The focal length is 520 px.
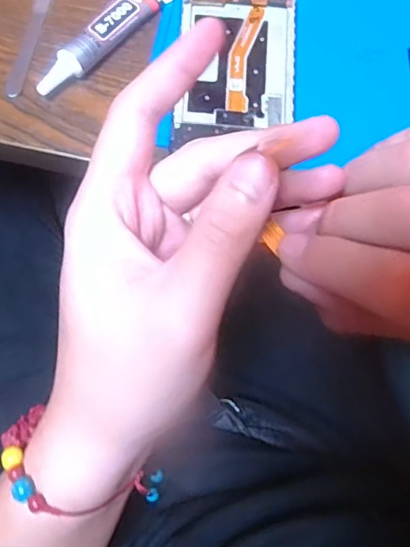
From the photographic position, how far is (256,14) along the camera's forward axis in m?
0.306

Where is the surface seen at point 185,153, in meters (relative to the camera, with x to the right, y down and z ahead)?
(-0.008, -0.048, 0.196)

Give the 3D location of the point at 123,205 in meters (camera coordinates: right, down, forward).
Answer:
(-0.030, -0.026, 0.185)

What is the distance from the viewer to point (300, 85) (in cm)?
30.3

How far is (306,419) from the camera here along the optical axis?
429mm

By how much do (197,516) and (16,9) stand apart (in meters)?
0.325

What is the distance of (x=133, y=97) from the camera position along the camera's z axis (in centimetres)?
18.4

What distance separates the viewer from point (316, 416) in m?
0.433

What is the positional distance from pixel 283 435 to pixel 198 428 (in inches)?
2.66

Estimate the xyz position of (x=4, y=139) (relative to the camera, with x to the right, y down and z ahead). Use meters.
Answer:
(-0.119, -0.080, 0.289)

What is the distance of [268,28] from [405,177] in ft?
0.624

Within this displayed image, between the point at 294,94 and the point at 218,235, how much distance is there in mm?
171

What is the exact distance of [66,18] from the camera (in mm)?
300

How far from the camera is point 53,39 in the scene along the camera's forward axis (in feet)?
0.976

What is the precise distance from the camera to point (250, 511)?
329 mm

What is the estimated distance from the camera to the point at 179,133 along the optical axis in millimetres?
292
